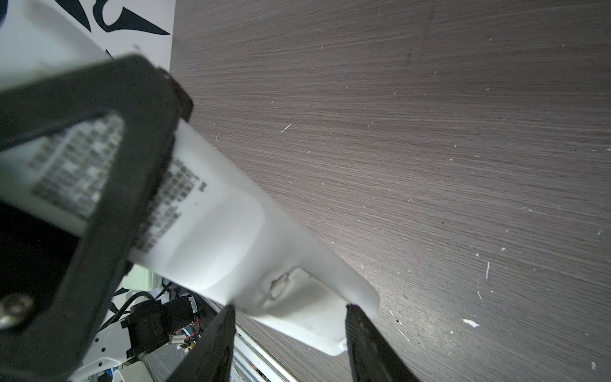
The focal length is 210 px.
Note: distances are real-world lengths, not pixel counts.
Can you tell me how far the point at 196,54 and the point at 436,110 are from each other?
52.8 cm

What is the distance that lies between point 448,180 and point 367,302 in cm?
19.3

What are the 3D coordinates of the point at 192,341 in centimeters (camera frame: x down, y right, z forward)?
(31.1, -22.2, 48.0)

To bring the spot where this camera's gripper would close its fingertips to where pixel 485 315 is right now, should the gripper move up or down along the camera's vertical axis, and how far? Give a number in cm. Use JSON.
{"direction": "down", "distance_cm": 6.9}

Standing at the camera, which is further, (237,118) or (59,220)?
(237,118)

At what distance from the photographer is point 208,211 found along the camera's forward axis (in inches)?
2.99

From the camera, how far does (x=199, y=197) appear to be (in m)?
0.073

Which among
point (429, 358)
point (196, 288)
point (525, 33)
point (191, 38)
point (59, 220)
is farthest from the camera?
point (191, 38)

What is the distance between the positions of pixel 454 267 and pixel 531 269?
0.059 m

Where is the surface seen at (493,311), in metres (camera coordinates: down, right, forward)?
(0.113, 0.207, 0.219)

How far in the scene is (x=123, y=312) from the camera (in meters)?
0.410

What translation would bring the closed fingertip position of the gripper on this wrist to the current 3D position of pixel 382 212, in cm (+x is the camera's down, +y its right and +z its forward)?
(-2.7, 11.9, 18.4)

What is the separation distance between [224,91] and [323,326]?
1.523ft

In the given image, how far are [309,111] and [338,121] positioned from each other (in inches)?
2.15

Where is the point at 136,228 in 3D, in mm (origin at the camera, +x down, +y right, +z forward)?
(10, -45, 63)

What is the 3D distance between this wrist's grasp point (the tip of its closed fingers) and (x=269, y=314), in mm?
11

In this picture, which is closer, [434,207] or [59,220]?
[59,220]

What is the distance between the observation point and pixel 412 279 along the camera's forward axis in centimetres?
26.0

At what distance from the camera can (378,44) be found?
280 mm

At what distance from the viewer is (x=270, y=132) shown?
38.5cm

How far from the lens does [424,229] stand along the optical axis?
25.2cm

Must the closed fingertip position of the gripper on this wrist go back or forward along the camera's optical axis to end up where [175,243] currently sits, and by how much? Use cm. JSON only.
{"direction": "back", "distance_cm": 1.8}

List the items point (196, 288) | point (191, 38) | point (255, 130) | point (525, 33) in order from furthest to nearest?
point (191, 38), point (255, 130), point (525, 33), point (196, 288)

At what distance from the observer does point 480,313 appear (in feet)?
0.735

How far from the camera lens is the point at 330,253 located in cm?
10.8

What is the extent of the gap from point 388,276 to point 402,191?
0.104 m

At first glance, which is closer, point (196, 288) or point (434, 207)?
point (196, 288)
